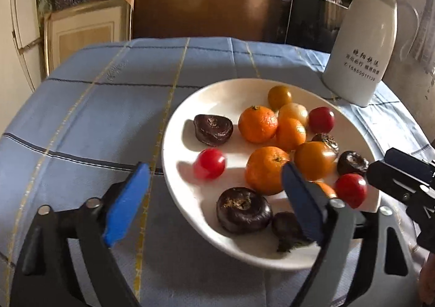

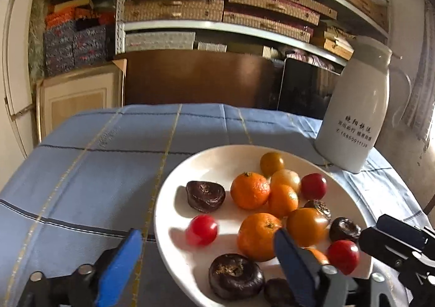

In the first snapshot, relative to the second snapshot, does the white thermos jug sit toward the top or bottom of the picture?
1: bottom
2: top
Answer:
2
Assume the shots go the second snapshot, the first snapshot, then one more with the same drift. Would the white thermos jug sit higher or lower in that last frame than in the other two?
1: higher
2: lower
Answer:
1
